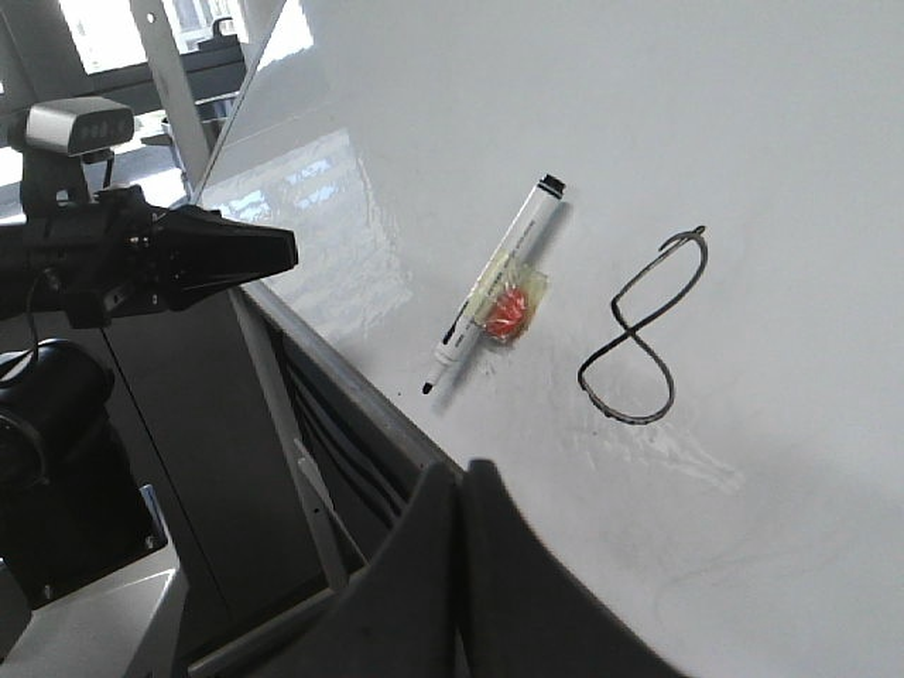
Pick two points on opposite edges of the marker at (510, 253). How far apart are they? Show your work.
True size ≈ 14.8 cm
Edges: (426, 393), (557, 178)
Size in pixels = √((557 − 426)² + (393 − 178)²) = 252 px
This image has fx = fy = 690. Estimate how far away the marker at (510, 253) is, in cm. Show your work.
Depth = focal length × true size / size in pixels = 690 × 14.8 / 252 = 40.5 cm
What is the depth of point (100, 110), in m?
0.384
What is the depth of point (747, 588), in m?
0.259
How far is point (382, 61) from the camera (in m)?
0.613
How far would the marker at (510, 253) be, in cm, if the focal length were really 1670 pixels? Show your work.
Depth = focal length × true size / size in pixels = 1670 × 14.8 / 252 = 98.1 cm
